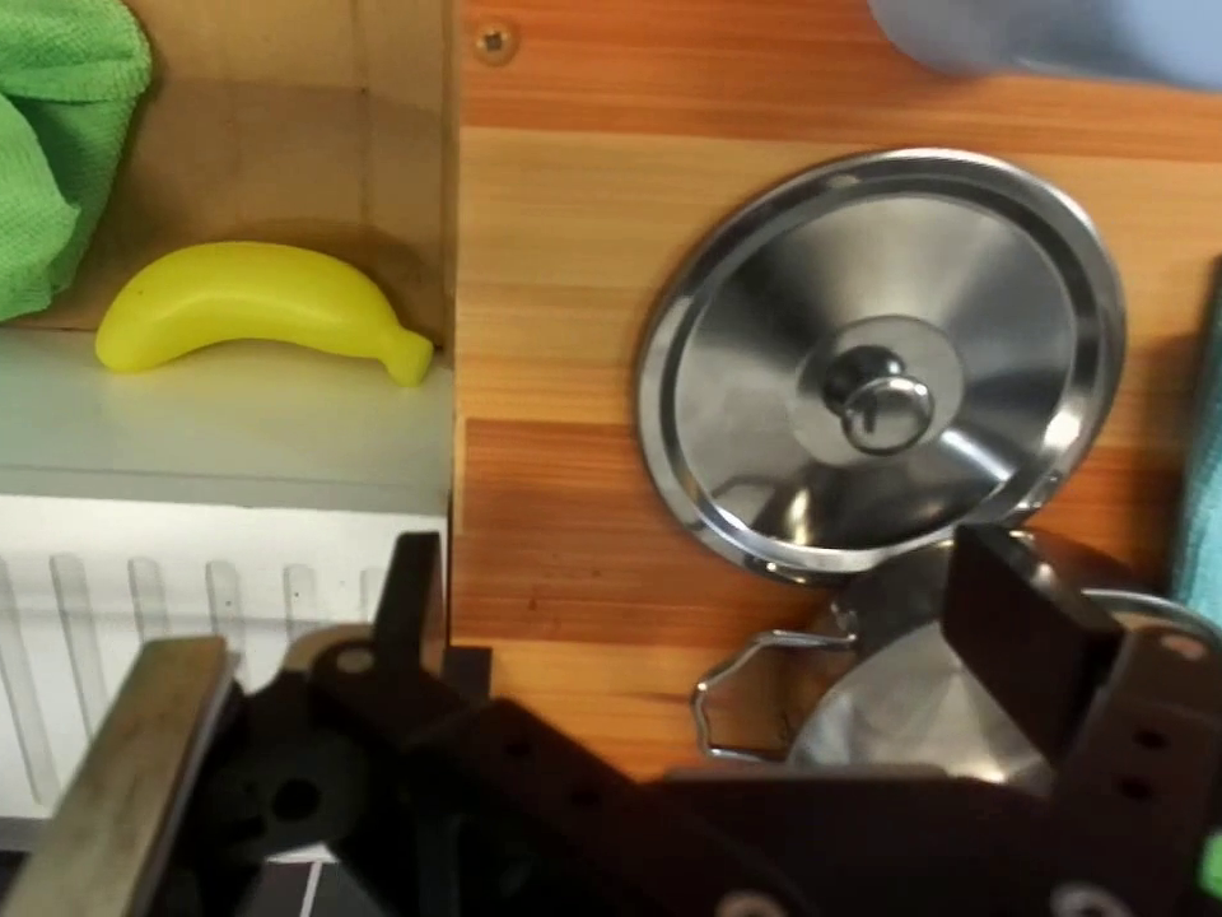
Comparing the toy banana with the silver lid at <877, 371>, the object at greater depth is the toy banana.
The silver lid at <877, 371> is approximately 9.9 cm in width.
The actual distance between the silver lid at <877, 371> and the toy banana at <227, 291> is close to 18.5 cm.
